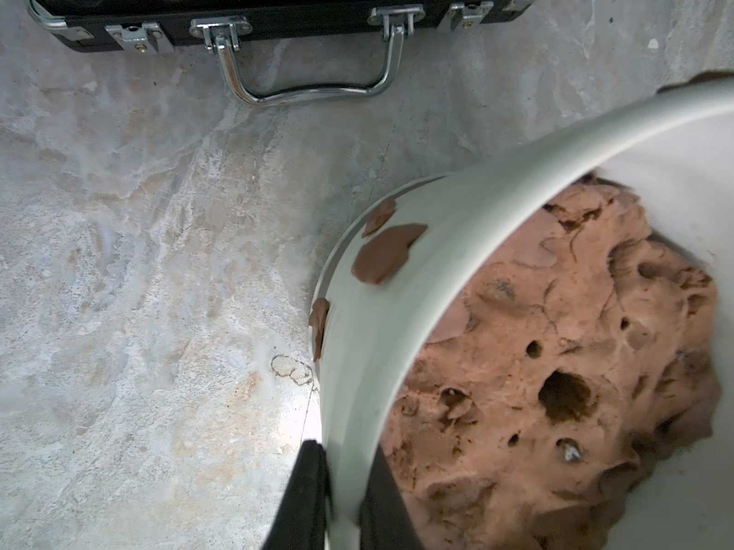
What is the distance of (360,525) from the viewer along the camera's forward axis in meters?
0.069

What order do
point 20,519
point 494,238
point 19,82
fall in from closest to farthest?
point 494,238
point 19,82
point 20,519

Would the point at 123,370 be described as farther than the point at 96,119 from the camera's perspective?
Yes

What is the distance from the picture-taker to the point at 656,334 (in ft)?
0.458

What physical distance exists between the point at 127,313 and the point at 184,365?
5.3cm

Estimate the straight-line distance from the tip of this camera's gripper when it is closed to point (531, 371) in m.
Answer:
0.085

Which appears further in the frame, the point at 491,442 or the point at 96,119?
the point at 96,119

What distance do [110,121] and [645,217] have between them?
298 mm

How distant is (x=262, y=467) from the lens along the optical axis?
0.246 m

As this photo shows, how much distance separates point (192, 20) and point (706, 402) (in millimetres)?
311

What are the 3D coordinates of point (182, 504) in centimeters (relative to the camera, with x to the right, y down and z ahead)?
(-15.2, 17.6, 23.8)

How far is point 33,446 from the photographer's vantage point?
210 mm

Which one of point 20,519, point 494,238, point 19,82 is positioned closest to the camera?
point 494,238

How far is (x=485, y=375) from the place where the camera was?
4.99 inches

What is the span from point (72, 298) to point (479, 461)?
0.271 meters

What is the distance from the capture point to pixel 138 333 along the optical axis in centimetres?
21.3

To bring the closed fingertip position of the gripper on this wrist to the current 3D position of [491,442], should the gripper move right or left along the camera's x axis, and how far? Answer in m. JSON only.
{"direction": "right", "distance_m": 0.060}

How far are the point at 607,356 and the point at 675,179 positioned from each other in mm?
67

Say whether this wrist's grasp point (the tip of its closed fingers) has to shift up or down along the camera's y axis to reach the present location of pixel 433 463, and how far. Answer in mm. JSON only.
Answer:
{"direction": "down", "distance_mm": 21}

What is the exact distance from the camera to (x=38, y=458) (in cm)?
21.1

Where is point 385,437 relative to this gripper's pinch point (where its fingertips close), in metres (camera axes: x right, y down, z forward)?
(0.014, 0.006, 0.023)

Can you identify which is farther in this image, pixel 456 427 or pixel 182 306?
pixel 182 306

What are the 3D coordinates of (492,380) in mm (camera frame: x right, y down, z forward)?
(50, 40, 128)

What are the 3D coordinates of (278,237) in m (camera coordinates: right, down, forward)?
(-0.066, -0.026, 0.222)

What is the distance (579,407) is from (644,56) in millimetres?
265

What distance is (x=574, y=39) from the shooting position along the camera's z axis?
243 mm

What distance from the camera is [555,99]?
0.247 metres
